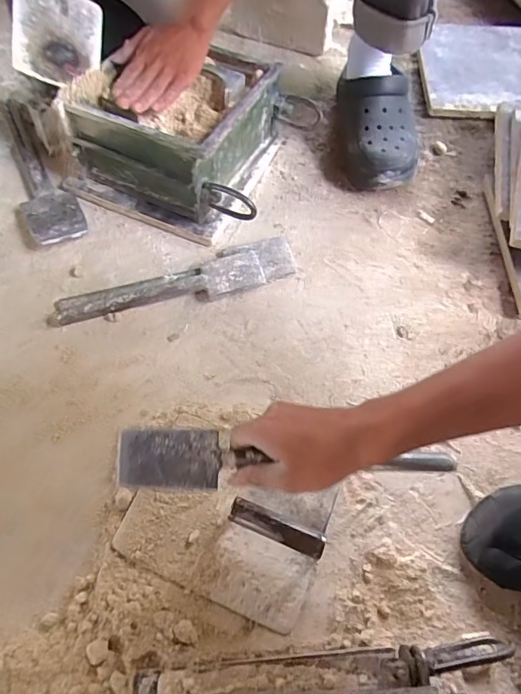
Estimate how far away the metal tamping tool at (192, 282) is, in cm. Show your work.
Edges: (46, 323), (292, 254)
True size across the view: about 34.8 cm
Size in pixels = sqrt((292 - 46)^2 + (323 - 254)^2) = 255 px
Focal length: about 460 px
Depth = focal length * true size / size in pixels = 460 * 34.8 / 255 = 62.8 cm
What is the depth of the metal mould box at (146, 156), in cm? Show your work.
Edges: (70, 145), (279, 145)
True size across the view: about 30.5 cm
Size in pixels = 279 - 70 = 209 px
Depth = focal length * true size / size in pixels = 460 * 30.5 / 209 = 67.1 cm
